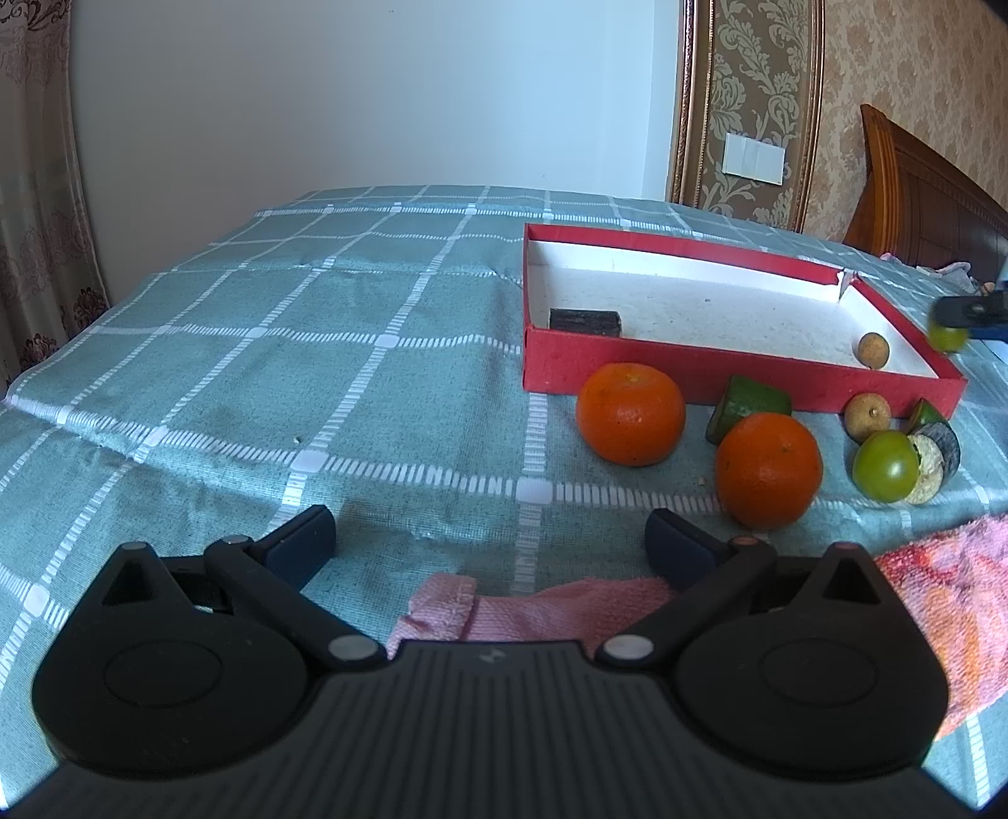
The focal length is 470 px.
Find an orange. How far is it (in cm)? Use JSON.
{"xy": [631, 411], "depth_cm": 16.8}
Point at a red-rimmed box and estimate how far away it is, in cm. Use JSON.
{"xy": [705, 311], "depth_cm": 30.3}
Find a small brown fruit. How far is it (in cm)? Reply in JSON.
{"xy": [866, 413], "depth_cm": 18.3}
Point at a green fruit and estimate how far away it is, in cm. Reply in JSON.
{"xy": [883, 473], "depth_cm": 14.8}
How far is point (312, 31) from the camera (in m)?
0.607
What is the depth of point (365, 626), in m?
0.122
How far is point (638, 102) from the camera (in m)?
0.768
